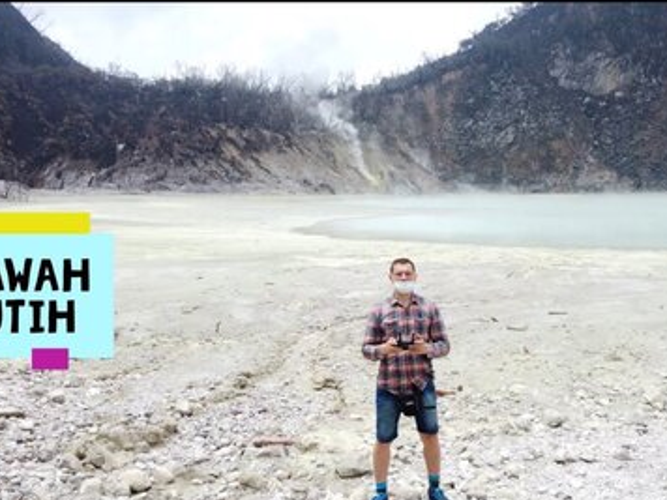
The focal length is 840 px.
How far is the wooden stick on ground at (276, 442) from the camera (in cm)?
636.7
